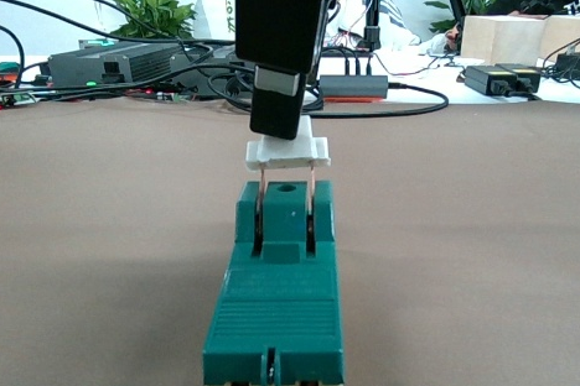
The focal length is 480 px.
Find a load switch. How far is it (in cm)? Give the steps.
Location: (278, 324)
Edges: (217, 302), (339, 299)
Span in the image = sqrt((339 - 217)^2 + (302 - 299)^2) = 122 px
True span: about 4.2 cm
Distance = focal length * true span / span in the image = 480 * 4.2 / 122 = 16.5 cm
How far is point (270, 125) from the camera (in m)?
0.20
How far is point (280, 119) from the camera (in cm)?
19.8
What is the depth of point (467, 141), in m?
0.46
